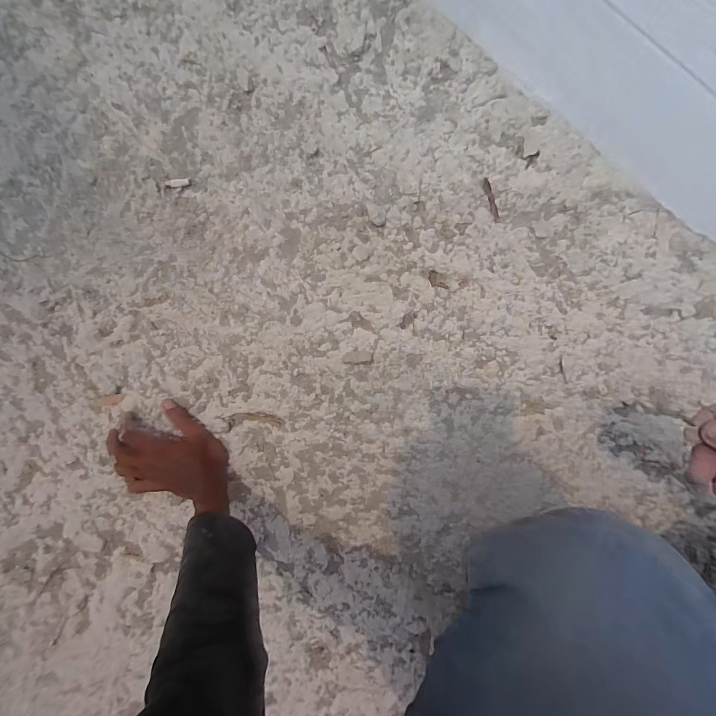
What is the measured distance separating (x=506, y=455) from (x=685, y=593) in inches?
13.64

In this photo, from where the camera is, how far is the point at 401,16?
458 mm

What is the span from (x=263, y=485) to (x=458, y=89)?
1.923 ft

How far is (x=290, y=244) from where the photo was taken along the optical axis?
514mm

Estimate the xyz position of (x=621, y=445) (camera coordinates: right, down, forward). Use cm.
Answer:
(35.2, 11.6, 50.8)

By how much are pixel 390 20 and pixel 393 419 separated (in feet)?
1.631

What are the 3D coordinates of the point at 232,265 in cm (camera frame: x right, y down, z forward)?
(-17.2, -12.6, 52.0)

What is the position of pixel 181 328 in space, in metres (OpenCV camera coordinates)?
(-0.249, -0.042, 0.537)

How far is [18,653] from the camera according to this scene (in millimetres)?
588

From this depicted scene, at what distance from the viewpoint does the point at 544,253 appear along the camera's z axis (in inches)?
19.30

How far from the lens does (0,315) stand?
55.2cm

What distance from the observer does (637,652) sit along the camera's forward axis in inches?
6.77

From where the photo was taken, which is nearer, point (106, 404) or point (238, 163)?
point (238, 163)

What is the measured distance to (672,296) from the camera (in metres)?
0.476

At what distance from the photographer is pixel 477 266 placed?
49.5cm

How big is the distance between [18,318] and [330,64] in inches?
21.95

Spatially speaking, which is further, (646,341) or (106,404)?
(106,404)

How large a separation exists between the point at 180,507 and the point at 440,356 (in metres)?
0.439

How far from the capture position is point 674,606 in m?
0.178

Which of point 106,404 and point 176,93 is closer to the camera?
point 176,93

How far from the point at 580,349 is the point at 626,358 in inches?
2.36
